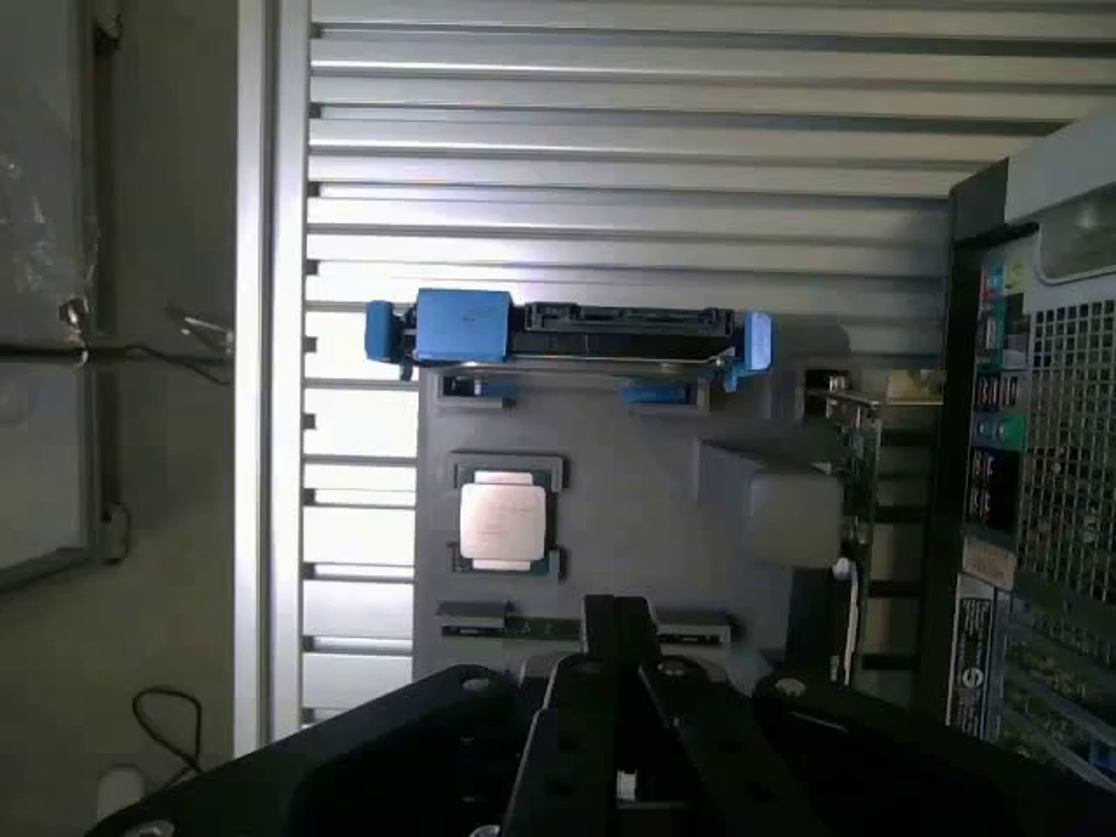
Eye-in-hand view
### how far away is the square silver processor at (501,515) from the camera in this shot
0.337 metres, roughly.

### Hey, how wide's the square silver processor at (501,515)?
Just about 0.041 metres.

